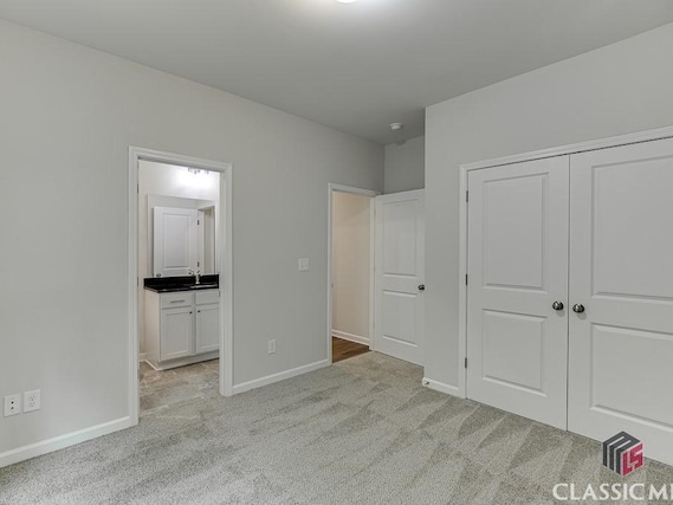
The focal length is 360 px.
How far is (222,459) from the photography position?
2.14 meters

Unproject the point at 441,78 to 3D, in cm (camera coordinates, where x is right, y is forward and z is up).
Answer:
(81, 281, 135)

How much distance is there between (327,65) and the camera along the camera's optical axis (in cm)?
260

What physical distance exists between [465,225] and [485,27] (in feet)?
4.72

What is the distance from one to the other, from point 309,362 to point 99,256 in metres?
2.21

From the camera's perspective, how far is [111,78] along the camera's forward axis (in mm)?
2418

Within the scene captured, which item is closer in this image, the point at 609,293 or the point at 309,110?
the point at 609,293

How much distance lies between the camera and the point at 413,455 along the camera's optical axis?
2.23 m

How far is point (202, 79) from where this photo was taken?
2799 mm

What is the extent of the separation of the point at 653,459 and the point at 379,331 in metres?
2.61

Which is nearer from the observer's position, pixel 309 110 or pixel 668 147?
pixel 668 147

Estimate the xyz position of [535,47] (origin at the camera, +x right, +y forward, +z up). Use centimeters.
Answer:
(130, 241, 134)

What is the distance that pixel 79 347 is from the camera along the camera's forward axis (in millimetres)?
2286

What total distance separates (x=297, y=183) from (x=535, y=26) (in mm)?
2214

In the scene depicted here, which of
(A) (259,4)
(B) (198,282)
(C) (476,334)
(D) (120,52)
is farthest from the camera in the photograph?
(B) (198,282)

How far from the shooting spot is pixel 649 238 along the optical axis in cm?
226

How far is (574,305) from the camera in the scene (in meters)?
2.55

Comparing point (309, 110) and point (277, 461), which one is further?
point (309, 110)

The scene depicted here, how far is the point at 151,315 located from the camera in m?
3.84

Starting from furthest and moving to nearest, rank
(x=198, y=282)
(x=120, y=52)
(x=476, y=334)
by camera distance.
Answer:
1. (x=198, y=282)
2. (x=476, y=334)
3. (x=120, y=52)

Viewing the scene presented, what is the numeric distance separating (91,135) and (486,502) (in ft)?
10.4

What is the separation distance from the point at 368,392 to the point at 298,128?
2616 millimetres

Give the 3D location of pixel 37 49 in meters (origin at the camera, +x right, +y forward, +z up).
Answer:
(-1.85, 2.13, 1.26)
